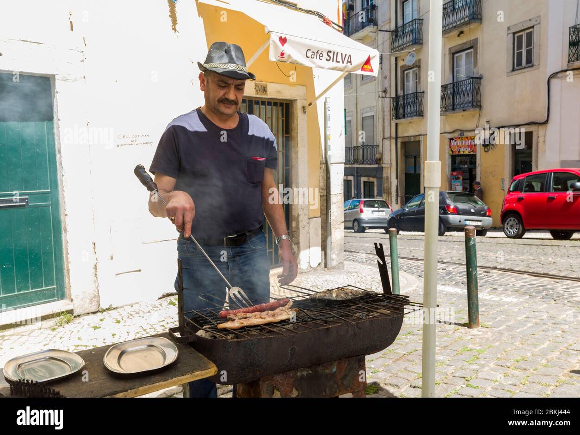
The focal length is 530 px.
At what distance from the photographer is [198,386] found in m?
2.95

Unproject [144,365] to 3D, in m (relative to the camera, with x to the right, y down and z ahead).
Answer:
(-0.63, 0.64, 2.28)

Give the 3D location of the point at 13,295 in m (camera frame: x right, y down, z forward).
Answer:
(-2.99, 0.85, 5.74)

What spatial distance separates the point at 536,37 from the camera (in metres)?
19.4

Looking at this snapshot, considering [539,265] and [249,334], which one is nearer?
[249,334]

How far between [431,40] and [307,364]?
6.25 feet

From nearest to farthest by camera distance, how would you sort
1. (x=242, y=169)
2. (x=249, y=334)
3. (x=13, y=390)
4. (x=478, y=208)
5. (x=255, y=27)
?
1. (x=13, y=390)
2. (x=249, y=334)
3. (x=242, y=169)
4. (x=255, y=27)
5. (x=478, y=208)

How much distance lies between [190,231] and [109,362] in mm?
687

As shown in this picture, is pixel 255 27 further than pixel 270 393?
Yes

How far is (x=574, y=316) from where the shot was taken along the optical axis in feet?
19.9

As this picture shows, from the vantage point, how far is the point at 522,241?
1368 centimetres

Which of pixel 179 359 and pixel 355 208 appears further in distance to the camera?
pixel 355 208

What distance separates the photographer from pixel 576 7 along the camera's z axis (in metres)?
18.2

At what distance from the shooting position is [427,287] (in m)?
3.08

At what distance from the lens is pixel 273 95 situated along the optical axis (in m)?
8.29

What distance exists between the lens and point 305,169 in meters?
8.86

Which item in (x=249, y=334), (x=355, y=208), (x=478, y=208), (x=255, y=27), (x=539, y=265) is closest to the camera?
(x=249, y=334)

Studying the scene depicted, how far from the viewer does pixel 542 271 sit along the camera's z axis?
8955 millimetres

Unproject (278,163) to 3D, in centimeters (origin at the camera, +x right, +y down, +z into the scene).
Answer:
(-18, -88, 865)

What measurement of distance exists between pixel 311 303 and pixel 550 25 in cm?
1963

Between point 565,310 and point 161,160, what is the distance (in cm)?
544

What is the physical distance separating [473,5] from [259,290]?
2239 centimetres

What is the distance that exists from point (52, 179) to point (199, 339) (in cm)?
438
